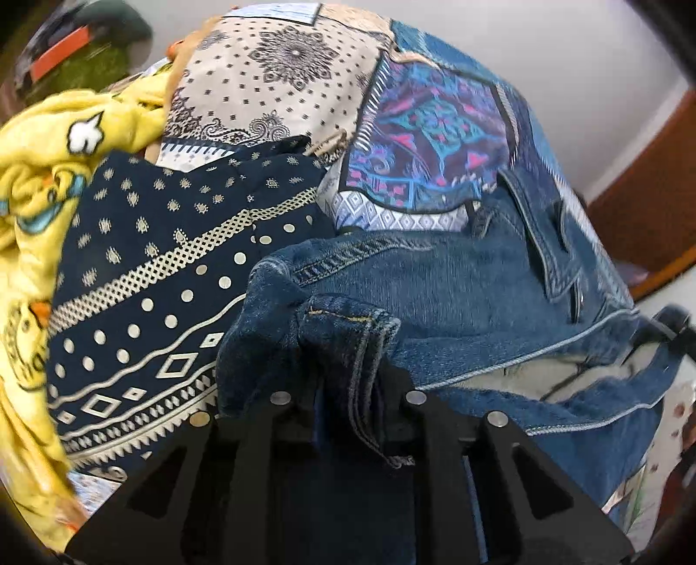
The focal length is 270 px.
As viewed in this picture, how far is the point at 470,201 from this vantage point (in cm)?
20.8

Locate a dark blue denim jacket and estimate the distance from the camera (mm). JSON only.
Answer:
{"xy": [436, 287], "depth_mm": 142}

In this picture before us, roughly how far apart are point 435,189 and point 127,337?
0.274 meters

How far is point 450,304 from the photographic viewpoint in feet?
0.454

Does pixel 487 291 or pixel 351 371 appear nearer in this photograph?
pixel 351 371

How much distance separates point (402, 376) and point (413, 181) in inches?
7.98

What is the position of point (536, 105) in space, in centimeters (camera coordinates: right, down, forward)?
(106.0, -99.6, 94.5)

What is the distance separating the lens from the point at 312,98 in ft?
0.822

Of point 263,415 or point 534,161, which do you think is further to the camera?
point 534,161

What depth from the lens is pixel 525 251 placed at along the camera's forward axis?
0.159 meters

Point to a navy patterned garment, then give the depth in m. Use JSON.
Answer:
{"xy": [165, 282], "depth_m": 0.136}

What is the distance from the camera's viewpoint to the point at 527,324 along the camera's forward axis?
0.138m

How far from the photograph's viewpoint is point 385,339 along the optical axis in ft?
0.282

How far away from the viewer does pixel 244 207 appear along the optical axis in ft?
0.591

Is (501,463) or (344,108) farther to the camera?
(344,108)

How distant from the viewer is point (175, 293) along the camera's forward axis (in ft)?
0.448

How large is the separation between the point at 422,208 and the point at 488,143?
0.151 meters

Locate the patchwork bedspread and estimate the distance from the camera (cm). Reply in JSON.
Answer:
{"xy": [426, 131], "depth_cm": 26.0}

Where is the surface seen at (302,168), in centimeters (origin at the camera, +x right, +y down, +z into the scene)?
(-3.9, -10.4, 22.2)

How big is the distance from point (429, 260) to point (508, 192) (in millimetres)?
106

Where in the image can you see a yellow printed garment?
(40, 174)
